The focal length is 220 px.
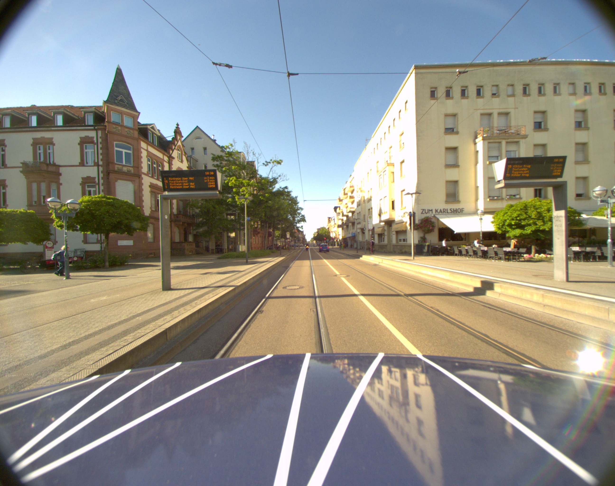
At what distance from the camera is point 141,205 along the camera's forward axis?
2373cm

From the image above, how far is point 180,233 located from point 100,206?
17.1 metres

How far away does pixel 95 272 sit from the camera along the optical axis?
47.2 ft

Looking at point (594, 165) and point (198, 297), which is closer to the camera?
point (198, 297)

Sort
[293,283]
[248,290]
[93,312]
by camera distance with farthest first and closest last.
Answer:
[293,283]
[248,290]
[93,312]

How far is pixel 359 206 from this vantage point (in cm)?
4246

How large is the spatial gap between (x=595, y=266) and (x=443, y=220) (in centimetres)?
971

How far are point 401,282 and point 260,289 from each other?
18.4 ft

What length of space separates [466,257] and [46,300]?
2465 cm

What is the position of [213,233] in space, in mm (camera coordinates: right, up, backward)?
(-14276, 1845, -32308)

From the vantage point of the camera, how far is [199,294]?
6.28m

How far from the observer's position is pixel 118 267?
16593mm

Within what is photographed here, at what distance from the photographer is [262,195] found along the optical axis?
22545 millimetres

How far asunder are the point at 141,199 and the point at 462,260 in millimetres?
31085

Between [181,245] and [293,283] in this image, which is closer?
[293,283]

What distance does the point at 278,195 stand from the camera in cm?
2084

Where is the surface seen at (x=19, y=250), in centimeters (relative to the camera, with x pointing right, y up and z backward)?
(-2922, -49, -2184)

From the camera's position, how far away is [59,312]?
516 cm

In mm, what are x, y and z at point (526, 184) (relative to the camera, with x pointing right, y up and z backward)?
(6054, 1702, -6007)

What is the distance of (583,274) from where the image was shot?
341 inches

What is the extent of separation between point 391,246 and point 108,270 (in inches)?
1145

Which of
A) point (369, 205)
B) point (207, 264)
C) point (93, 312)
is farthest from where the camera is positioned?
point (369, 205)
